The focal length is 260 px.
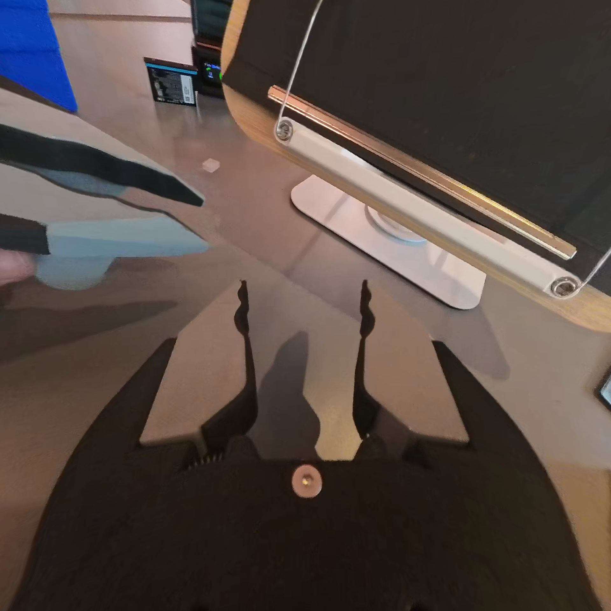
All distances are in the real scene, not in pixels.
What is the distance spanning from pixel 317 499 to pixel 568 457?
0.823 ft

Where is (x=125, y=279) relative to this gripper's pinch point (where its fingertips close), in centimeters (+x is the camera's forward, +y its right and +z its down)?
(3.2, -12.9, -0.4)

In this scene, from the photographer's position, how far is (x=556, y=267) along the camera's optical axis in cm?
14.3

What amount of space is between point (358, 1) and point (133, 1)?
2.100 ft

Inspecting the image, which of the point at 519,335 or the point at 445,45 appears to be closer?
the point at 445,45

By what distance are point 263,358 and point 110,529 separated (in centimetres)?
13.1

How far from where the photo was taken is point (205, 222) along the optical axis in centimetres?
23.3

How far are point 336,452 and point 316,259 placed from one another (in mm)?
157

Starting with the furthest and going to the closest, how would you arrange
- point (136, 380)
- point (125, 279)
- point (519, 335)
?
point (519, 335), point (125, 279), point (136, 380)

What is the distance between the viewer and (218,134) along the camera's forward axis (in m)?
0.316

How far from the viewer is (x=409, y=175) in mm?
161

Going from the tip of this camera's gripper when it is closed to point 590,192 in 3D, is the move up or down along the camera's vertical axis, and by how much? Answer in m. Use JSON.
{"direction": "up", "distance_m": 0.048}

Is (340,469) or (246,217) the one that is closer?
(340,469)

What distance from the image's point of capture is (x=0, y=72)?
8.56 inches

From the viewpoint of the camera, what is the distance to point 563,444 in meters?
0.194

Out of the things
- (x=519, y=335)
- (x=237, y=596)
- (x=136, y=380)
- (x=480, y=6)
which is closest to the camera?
(x=237, y=596)

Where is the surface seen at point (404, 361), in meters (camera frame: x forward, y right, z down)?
(0.082, 0.032, 0.018)

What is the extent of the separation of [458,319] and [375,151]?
0.168 metres

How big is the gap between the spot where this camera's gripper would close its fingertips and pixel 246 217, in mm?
132

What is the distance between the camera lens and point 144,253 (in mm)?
120

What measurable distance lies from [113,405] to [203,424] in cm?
2.6

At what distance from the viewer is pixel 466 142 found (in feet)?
0.495

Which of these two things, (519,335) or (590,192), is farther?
(519,335)

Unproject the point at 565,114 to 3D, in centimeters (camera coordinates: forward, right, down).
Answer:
(13.6, 13.8, -10.1)

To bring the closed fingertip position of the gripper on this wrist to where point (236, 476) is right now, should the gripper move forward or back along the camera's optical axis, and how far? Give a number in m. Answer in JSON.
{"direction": "back", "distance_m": 0.102}

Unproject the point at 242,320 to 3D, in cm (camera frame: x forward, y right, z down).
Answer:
(10.5, -2.6, 0.6)

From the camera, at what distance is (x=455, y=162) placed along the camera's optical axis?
0.509 ft
